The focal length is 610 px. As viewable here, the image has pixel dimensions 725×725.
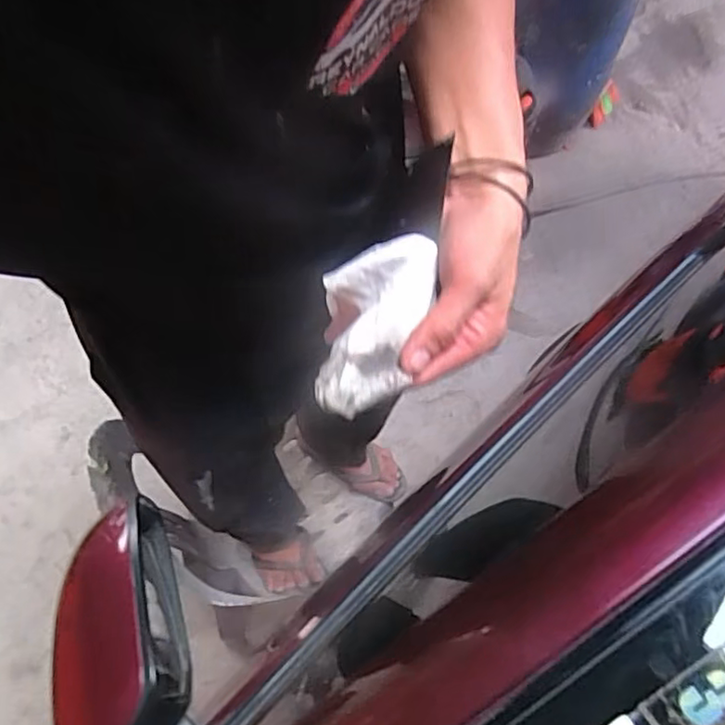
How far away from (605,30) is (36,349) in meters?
1.857

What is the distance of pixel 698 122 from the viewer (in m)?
2.281

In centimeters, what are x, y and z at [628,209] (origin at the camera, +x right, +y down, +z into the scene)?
(93.1, -53.4, 214.2)

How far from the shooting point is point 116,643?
56.1 centimetres

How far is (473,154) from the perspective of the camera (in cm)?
39.4

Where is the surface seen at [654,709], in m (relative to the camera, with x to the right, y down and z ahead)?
(0.141, 0.168, 0.296)

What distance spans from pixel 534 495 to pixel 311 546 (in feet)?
1.568

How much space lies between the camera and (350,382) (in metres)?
0.363

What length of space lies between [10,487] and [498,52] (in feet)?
5.711

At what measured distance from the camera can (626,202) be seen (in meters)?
2.153

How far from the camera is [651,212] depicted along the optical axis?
2125 millimetres

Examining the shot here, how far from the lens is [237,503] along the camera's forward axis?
836 millimetres

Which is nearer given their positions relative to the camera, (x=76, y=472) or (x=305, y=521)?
(x=305, y=521)

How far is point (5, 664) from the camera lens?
144.7 cm

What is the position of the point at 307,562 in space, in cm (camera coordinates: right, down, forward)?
(-10.7, 39.0, 119.2)

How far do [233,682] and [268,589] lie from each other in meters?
0.288

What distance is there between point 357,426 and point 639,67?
6.877ft

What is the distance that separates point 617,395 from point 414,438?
925mm

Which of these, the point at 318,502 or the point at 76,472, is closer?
the point at 318,502

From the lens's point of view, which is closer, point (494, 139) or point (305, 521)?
point (494, 139)

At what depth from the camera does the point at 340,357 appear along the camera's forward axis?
0.375 metres

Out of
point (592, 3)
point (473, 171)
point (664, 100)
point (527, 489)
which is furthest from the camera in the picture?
point (664, 100)

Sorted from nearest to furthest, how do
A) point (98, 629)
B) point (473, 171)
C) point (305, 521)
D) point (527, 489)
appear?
point (473, 171)
point (98, 629)
point (527, 489)
point (305, 521)
